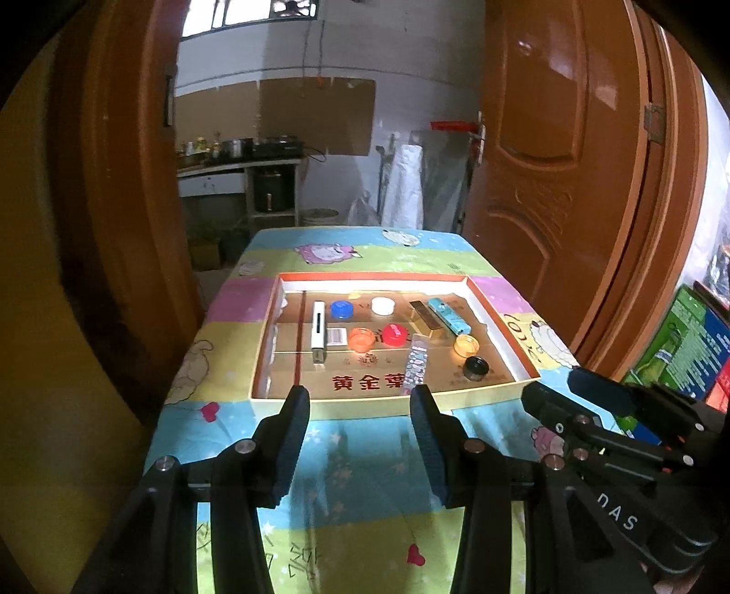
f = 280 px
I want to know how far the surface at (201, 444) is from the camera. -> 205 mm
What's the range from the camera to the surface at (516, 334)? -> 370 mm
What's the distance to the surface at (302, 244) from the camera position? -> 579 mm
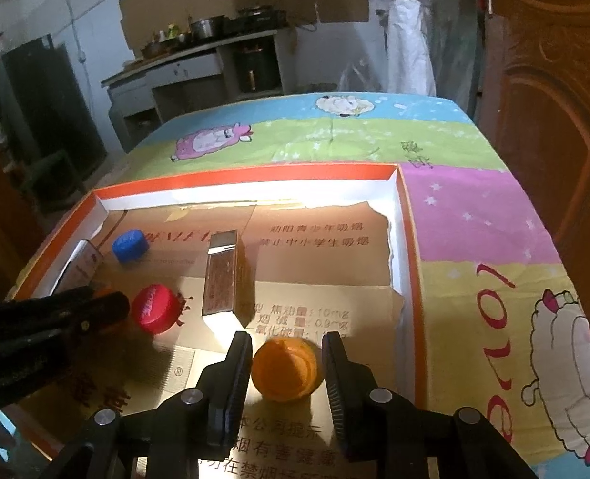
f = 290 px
I want to know how far the surface at (267, 15) is from the camera. -> 1189 mm
What's the range from the camera to the surface at (333, 228)? -> 199 mm
What's the distance to the surface at (408, 170) from the camera position? -> 253 mm
